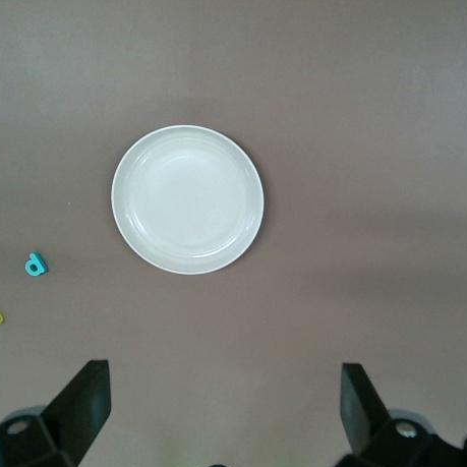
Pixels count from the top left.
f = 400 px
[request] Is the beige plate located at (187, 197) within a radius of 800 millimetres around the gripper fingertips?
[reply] yes
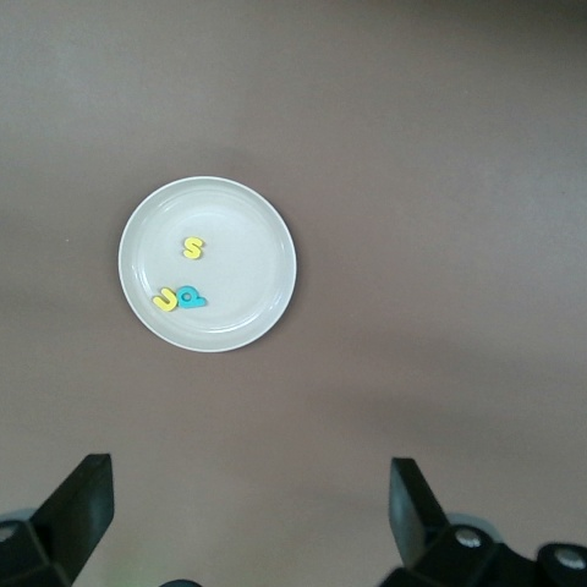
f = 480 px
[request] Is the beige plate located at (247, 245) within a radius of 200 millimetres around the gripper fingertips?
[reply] no
